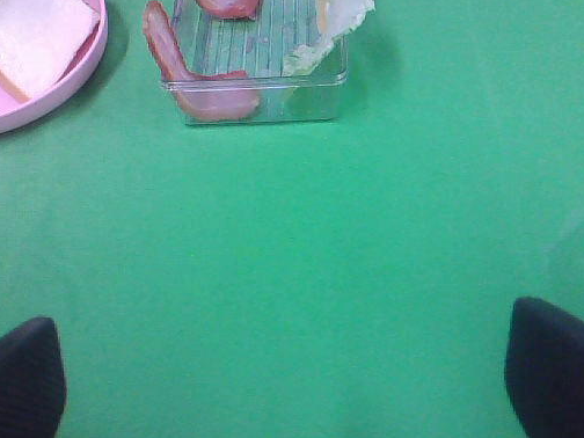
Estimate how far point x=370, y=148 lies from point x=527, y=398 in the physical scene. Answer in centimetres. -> 31.3
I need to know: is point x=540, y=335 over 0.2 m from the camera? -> No.
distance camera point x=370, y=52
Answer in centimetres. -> 46.9
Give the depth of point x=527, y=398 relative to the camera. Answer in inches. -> 4.5
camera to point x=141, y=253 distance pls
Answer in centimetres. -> 38.1
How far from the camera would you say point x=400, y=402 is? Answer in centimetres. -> 32.1
